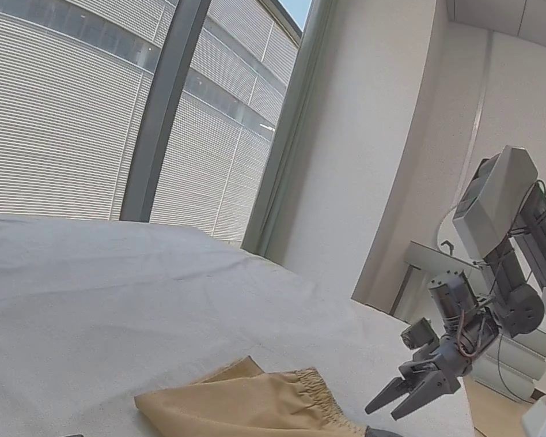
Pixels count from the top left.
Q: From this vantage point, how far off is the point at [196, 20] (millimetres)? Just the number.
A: 1397
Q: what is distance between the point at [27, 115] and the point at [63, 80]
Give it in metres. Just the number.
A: 0.216
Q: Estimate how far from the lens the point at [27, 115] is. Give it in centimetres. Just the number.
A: 94.0
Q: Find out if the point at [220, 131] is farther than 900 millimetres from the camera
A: yep
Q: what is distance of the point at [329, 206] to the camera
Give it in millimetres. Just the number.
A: 2171
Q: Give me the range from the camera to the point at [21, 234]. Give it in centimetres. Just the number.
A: 67.3
